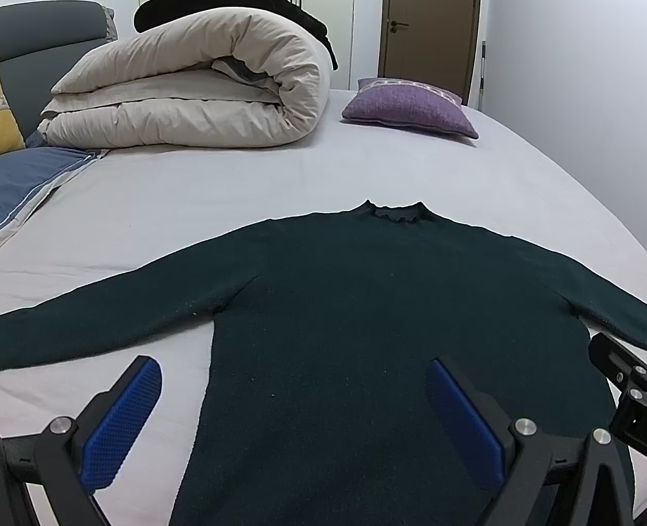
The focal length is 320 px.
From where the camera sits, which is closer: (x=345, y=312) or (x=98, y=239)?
(x=345, y=312)

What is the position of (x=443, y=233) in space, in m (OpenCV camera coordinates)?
(0.181, -0.043, 0.459)

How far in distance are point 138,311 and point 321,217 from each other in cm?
28.2

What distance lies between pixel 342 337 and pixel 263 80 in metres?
0.640

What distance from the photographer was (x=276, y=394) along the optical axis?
0.249 metres

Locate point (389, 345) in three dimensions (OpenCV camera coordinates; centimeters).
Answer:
(6.4, 7.8, 29.4)

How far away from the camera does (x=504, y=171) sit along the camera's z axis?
70.0 cm

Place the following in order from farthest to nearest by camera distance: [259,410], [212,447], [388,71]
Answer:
1. [388,71]
2. [259,410]
3. [212,447]

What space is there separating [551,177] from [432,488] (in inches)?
34.40

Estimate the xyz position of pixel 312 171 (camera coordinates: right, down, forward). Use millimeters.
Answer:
(-20, -178, 608)

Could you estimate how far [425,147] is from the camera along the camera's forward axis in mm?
771

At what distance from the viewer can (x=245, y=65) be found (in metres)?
0.651

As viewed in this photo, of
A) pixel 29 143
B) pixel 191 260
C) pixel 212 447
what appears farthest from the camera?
pixel 29 143

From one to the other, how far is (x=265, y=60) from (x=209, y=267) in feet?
1.677

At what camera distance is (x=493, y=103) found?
2.148m

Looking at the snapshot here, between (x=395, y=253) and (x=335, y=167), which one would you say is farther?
(x=335, y=167)

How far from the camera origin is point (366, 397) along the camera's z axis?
247 millimetres

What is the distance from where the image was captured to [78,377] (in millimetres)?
238

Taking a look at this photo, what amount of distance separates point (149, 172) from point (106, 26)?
133.8cm

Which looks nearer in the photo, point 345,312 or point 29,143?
point 345,312

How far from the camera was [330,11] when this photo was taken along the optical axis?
1.628 m

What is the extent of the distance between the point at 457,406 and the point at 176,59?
0.843 meters

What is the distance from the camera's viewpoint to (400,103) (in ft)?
2.741
